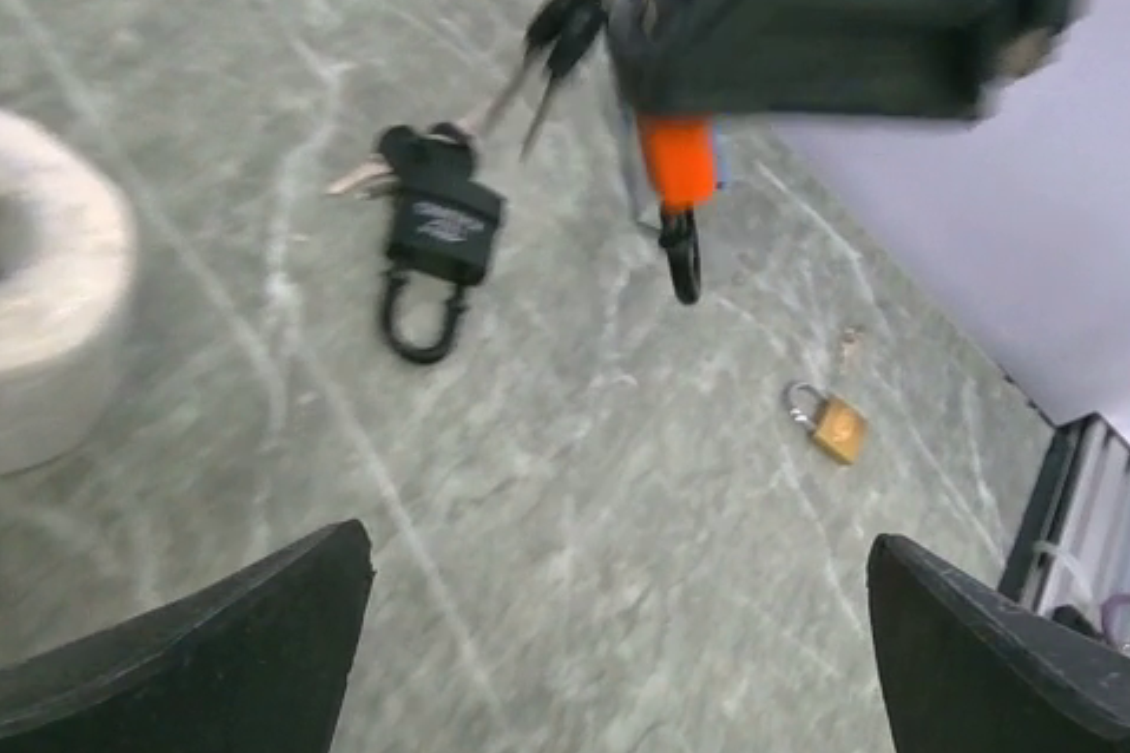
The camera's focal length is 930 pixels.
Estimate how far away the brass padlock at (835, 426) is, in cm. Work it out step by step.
Real span ~ 5.9 cm
Edges: (793, 384), (860, 451)
Apparent span = sqrt((860 - 793)**2 + (451 - 384)**2) = 95 px
Distance from the camera = focal length * real span / apparent span = 930 * 5.9 / 95 = 57.8 cm
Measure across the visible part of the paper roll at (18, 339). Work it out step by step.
Real span ~ 12.5 cm
Edges: (18, 119), (18, 468)
Apparent span = 468 - 119 = 349 px
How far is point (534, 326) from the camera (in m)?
0.498
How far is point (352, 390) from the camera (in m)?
0.432
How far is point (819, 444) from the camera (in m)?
0.574
